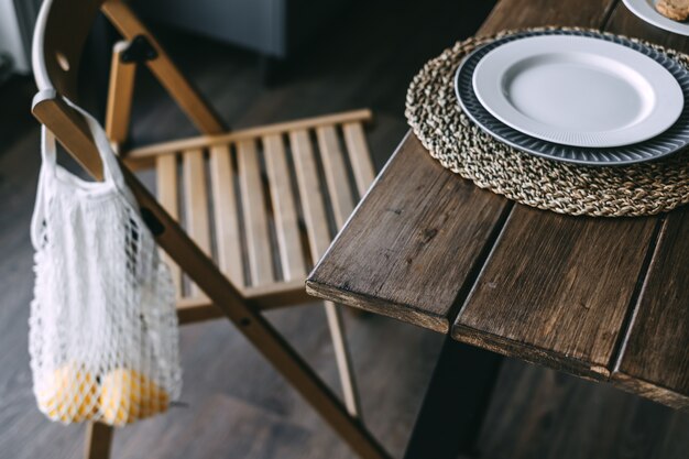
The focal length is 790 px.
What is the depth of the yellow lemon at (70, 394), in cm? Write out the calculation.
Edges: (36, 394), (96, 394)
Physical size ≈ 7.7 cm
Size in the image = 96 - 36 = 60 px
Depth = focal length * physical size / size in the image = 790 * 7.7 / 60 = 101.4 cm
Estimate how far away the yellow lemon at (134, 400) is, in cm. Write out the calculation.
Edges: (100, 398), (169, 398)
Physical size ≈ 8.9 cm
Size in the image = 169 - 100 = 69 px
Depth = focal length * physical size / size in the image = 790 * 8.9 / 69 = 101.9 cm
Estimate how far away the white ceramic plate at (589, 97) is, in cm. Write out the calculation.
Edges: (471, 75), (684, 105)
Physical size ≈ 23.7 cm
Size in the image = sqrt((684 - 471)^2 + (105 - 75)^2) = 215 px
Depth = focal length * physical size / size in the image = 790 * 23.7 / 215 = 87.1 cm
